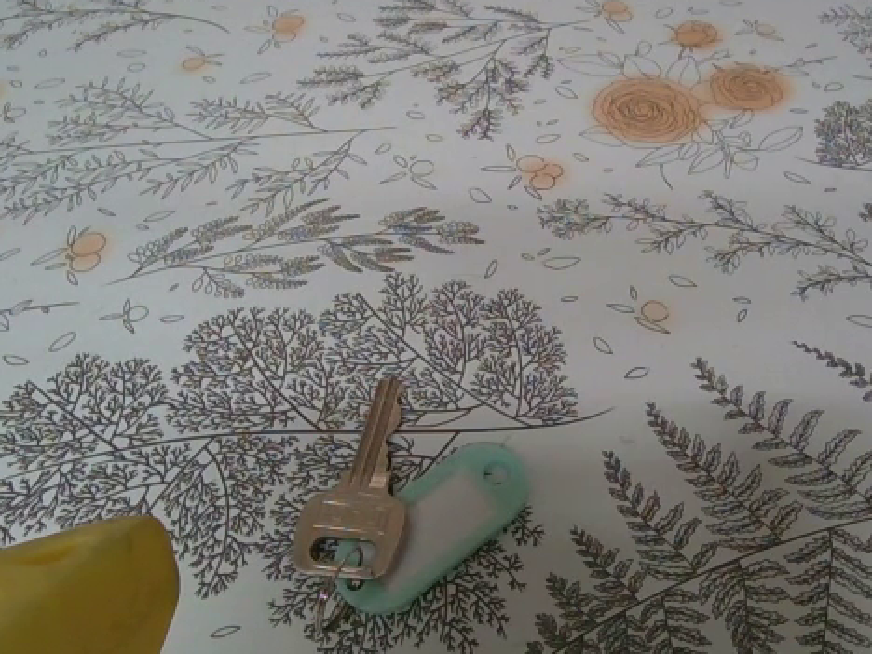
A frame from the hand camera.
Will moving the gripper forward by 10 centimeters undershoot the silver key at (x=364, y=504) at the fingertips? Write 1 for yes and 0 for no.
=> 0
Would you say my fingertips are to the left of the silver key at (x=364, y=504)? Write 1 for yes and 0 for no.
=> 0
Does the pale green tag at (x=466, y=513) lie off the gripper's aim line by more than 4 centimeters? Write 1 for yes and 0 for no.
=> 1
